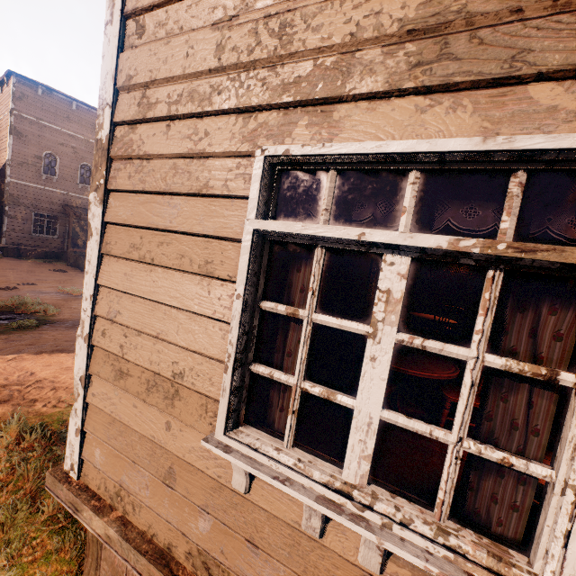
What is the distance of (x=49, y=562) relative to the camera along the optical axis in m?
2.45

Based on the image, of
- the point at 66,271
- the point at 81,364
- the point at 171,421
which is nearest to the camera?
the point at 171,421

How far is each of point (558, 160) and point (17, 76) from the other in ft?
86.5

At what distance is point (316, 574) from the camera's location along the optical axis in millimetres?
1292

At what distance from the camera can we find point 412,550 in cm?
104

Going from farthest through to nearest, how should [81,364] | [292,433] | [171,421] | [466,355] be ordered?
[81,364] → [171,421] → [292,433] → [466,355]

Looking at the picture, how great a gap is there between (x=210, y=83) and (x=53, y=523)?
4.03m

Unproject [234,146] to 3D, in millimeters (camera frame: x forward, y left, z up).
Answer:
(1455, 271, 716)

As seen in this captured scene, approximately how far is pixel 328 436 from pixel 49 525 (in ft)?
9.38

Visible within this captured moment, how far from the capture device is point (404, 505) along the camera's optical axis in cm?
117

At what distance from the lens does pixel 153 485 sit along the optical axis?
1779 millimetres

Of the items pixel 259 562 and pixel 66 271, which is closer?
pixel 259 562

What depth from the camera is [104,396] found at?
198 centimetres

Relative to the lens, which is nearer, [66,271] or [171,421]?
[171,421]

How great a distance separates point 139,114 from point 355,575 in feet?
8.67

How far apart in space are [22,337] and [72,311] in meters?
2.92

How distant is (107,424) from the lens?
1.98 metres

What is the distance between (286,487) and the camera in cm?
124

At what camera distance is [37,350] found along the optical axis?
6.48 m

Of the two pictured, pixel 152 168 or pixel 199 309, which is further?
pixel 152 168

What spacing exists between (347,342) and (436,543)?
261 inches

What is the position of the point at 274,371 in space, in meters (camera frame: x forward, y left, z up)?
(1.44, 0.07, -0.42)

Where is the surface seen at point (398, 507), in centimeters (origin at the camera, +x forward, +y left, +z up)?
(117, -45, -89)
